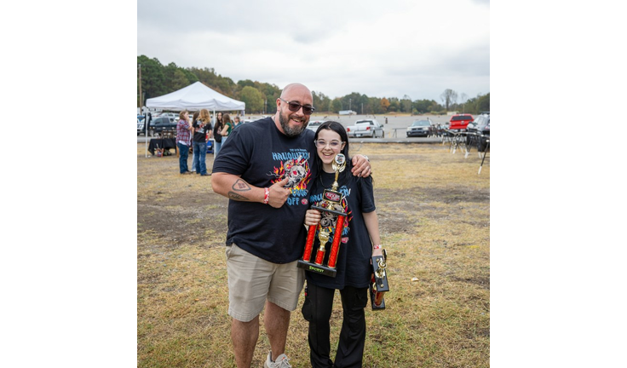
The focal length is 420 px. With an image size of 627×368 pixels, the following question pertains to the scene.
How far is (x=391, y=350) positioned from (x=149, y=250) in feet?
11.9

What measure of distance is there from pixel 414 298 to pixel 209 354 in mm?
1937

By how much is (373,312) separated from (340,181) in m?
1.75

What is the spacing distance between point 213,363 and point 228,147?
5.29 feet

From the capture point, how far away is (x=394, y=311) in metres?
3.76

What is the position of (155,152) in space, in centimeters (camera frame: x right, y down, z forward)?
(-687, -135, 1839)

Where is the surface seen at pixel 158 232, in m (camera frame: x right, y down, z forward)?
(-2.32, 0.73, 6.34)

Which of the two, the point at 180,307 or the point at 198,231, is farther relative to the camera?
the point at 198,231

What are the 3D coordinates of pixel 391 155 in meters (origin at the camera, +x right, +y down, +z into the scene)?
(3.42, -1.25, 18.56)

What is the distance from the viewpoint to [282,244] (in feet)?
8.11

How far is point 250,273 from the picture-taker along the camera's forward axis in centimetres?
248

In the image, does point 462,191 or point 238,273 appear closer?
point 238,273

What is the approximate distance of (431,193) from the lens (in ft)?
30.6

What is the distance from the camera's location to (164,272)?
4.73m

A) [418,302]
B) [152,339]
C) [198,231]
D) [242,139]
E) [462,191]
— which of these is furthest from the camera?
[462,191]

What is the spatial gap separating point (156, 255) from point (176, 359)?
2.51 meters

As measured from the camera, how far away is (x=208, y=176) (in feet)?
39.1

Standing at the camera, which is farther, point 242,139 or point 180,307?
point 180,307

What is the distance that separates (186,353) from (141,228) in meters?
3.91

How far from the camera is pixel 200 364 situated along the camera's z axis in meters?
2.99

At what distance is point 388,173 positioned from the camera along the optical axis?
1259cm

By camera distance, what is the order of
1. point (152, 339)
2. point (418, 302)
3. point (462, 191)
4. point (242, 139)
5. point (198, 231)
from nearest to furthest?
point (242, 139), point (152, 339), point (418, 302), point (198, 231), point (462, 191)

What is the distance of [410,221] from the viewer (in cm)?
689
